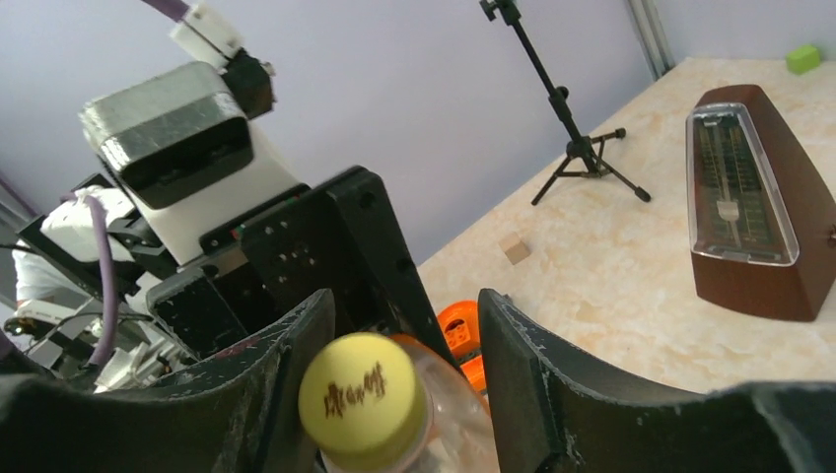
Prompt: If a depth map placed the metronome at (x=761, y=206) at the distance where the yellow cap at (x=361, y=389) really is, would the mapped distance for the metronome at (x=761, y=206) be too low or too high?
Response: Too low

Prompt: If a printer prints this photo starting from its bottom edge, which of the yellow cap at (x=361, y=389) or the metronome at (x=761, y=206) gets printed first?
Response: The yellow cap

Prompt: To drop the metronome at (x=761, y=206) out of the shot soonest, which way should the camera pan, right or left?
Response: Left

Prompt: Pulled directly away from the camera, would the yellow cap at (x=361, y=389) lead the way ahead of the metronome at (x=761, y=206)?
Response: No

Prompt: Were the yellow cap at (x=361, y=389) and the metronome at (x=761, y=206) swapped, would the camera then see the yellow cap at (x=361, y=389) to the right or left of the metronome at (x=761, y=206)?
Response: Right

